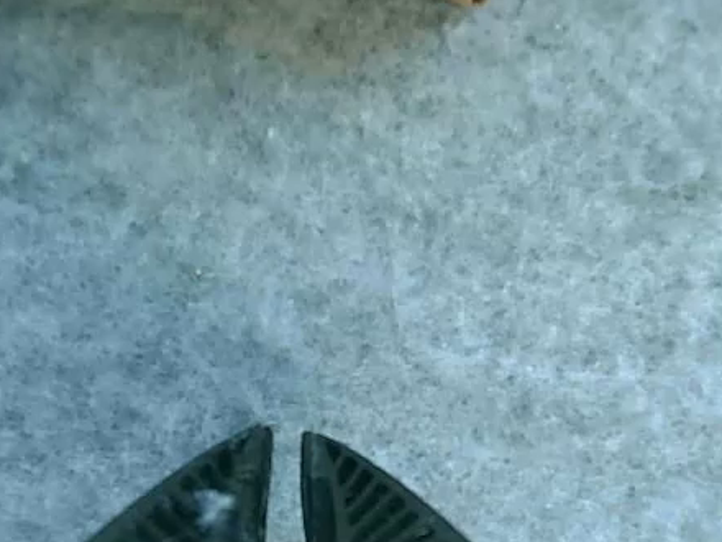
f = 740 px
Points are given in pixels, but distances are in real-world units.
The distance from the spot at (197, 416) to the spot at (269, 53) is 2.7 inches.
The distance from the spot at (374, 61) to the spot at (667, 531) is 4.1 inches.
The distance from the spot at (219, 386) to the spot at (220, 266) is 0.9 inches.
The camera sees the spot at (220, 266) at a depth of 5.3 inches.
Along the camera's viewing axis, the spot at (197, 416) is 5.1 inches out.
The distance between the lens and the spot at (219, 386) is 5.1 inches.
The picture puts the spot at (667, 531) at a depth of 5.5 inches.
